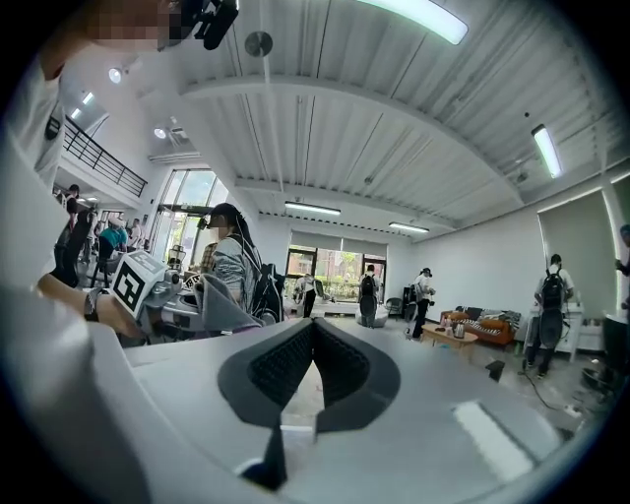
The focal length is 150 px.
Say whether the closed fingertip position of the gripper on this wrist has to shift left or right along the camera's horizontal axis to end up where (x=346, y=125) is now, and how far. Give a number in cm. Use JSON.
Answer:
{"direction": "right", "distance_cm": 37.7}

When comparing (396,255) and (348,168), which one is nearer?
(348,168)

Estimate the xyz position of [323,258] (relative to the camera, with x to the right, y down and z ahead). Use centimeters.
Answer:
(25.0, 39.7, 490.2)

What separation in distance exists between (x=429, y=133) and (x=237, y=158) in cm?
276.8

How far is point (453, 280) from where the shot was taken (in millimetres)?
3192

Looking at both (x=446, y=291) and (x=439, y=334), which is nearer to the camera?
(x=439, y=334)

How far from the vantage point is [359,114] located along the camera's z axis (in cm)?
128.8

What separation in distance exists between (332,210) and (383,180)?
1.160 metres

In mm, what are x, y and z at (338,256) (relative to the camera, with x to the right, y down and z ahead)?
(751, 337, 4962)

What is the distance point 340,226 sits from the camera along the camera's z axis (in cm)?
491.7

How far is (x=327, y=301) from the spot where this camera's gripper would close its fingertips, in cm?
475.1

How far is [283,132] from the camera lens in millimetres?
1648

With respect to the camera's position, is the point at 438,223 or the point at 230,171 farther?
the point at 438,223

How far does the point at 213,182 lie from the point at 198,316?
6.530 metres

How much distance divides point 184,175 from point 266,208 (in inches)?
176.55

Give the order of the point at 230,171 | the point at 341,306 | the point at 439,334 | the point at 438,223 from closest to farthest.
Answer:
the point at 439,334
the point at 230,171
the point at 438,223
the point at 341,306

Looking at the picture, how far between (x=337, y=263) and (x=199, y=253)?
480.0cm

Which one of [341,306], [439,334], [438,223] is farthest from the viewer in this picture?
[341,306]

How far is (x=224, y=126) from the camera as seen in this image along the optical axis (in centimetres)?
150.7

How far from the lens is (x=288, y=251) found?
480.8 centimetres

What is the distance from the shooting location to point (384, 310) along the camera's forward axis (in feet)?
12.313

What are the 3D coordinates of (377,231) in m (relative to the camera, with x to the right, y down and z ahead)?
(2.164, -0.513, 4.989)

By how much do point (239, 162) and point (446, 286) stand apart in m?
5.840

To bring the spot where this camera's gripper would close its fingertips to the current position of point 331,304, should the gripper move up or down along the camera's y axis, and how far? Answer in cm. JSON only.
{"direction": "down", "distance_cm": 175.7}

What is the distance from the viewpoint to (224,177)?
2.373 meters

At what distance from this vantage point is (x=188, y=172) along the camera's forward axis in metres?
4.740

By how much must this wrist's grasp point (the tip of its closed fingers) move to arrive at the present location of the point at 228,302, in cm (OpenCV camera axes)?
(-12.2, 3.0, 8.8)
